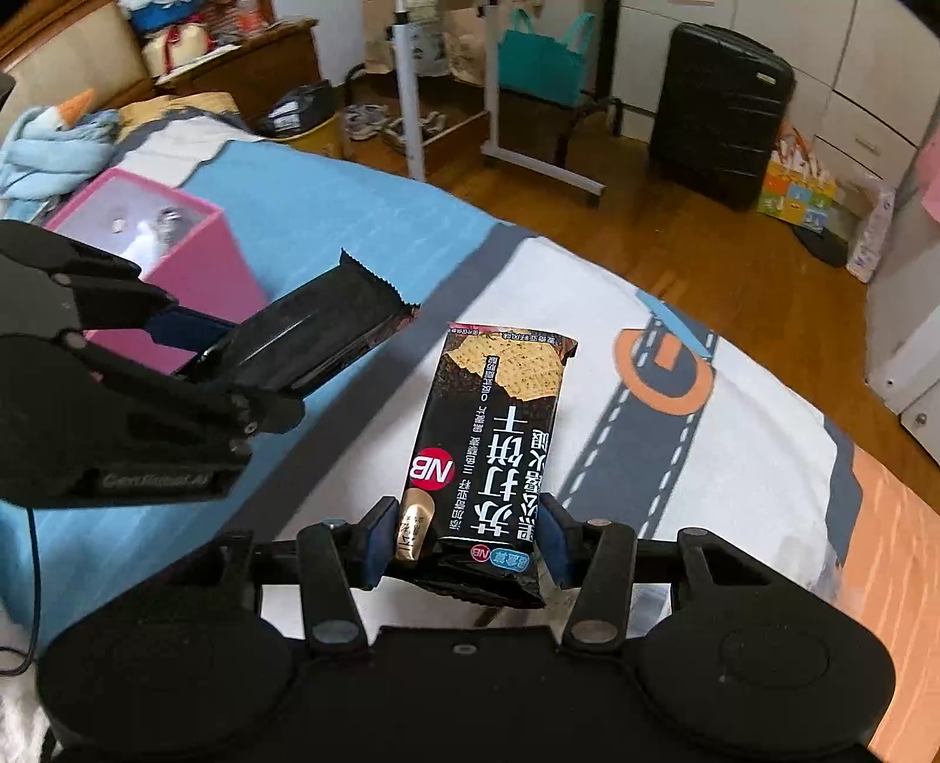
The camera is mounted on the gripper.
> The black packet seen at column 465, row 539 less wide than 0.8 in?
No
> Who is nearer to the camera, the pink box seen at column 204, row 271 or the black packet seen at column 465, row 539? Tell me briefly.
the black packet
> Between the pink box seen at column 204, row 271 and the light blue sheet seen at column 292, row 208, how far is it in inches? Tell me briefly.
About 7 in.
